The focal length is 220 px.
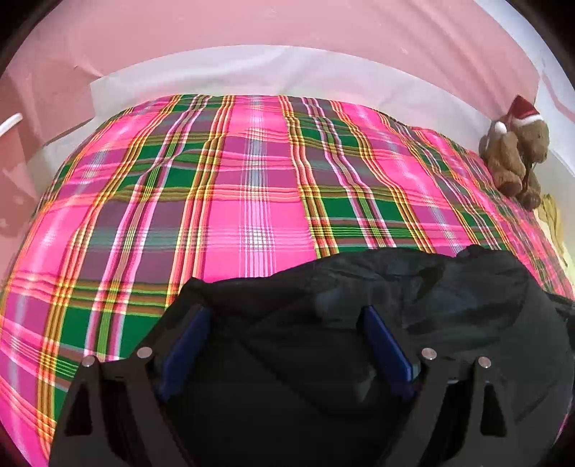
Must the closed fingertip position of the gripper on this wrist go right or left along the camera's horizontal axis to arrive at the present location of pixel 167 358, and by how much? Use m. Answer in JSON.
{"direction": "left", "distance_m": 0.042}

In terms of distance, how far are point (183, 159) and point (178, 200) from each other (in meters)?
0.084

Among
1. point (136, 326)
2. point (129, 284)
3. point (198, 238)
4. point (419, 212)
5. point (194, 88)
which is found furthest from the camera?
point (194, 88)

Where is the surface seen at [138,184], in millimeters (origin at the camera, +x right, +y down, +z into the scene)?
(-183, -79, 228)

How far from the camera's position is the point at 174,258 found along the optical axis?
0.182m

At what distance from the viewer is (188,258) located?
0.608 feet

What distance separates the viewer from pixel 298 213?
9.41 inches

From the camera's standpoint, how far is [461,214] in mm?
301

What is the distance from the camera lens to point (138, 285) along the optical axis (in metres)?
0.159

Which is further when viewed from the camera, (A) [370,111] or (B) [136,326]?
(A) [370,111]

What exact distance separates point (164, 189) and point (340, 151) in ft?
0.924

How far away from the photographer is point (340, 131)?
0.390 m

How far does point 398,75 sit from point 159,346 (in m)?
0.739

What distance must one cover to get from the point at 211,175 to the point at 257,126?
5.95 inches

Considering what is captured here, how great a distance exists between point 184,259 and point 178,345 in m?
0.123

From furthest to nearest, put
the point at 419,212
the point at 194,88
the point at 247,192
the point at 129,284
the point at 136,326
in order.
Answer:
1. the point at 194,88
2. the point at 419,212
3. the point at 247,192
4. the point at 129,284
5. the point at 136,326

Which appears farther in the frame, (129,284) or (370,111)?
(370,111)

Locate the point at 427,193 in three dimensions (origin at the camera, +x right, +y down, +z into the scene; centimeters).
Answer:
(24.7, -9.3, 31.5)

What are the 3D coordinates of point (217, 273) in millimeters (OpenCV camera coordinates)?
(-56, 23, 182)

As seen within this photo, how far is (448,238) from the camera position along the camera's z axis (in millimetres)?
255

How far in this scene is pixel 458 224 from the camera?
0.920 ft

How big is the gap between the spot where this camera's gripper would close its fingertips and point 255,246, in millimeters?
87

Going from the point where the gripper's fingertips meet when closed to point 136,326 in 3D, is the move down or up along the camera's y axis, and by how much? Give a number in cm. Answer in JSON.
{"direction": "down", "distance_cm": 2.7}

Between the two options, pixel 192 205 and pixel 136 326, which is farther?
pixel 192 205

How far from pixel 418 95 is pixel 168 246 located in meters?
0.754

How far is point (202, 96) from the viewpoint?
0.439m

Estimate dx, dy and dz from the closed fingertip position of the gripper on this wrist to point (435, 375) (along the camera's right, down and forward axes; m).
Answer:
(0.053, 0.010, -0.077)
